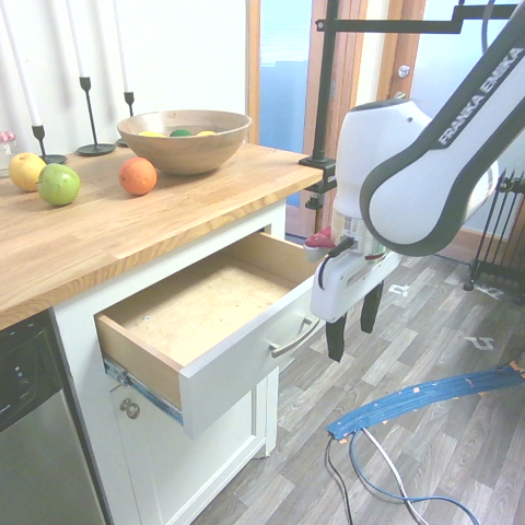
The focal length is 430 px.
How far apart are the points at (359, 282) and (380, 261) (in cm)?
5.9
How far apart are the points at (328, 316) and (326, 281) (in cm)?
4.6
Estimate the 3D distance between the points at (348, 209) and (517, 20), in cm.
24.8
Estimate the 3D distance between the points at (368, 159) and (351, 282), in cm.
15.6
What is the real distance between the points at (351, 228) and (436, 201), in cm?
15.9
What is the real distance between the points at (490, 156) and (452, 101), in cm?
5.5
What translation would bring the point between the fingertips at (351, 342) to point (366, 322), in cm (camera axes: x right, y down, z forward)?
2.8, -2.9, 1.6
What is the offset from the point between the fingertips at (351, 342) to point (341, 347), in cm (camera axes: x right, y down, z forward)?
-2.8, -0.4, -5.3
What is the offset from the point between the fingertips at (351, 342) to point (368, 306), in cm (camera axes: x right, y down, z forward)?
2.6, -5.4, 0.5
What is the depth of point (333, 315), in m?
0.531
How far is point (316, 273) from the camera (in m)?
0.529
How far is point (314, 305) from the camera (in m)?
0.541
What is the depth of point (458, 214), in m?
0.376
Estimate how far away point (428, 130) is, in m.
0.370
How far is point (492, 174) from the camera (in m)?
0.440
